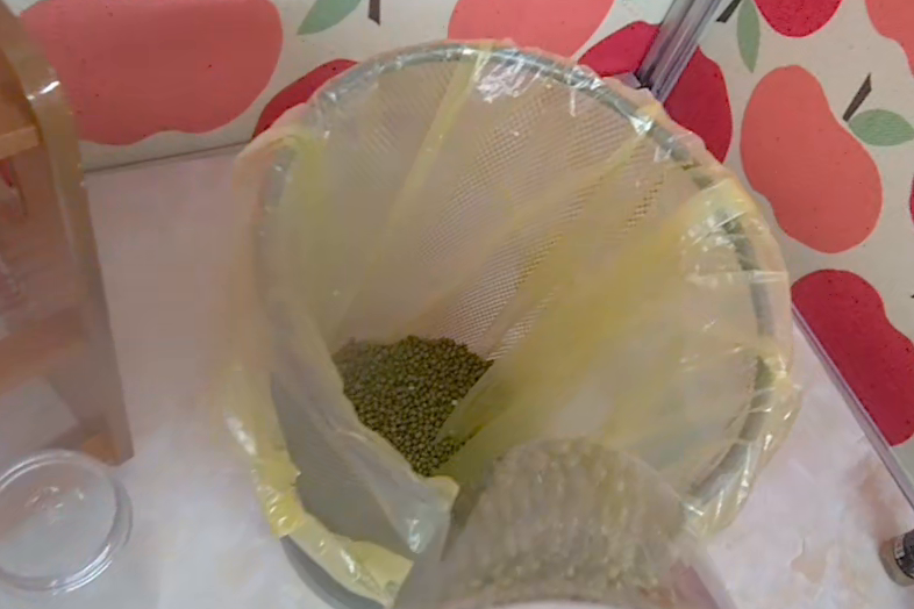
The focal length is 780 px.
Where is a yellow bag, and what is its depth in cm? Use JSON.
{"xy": [478, 199], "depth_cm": 44.2}
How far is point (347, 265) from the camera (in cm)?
42.5
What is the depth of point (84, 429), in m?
0.49
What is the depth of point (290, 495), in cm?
33.5
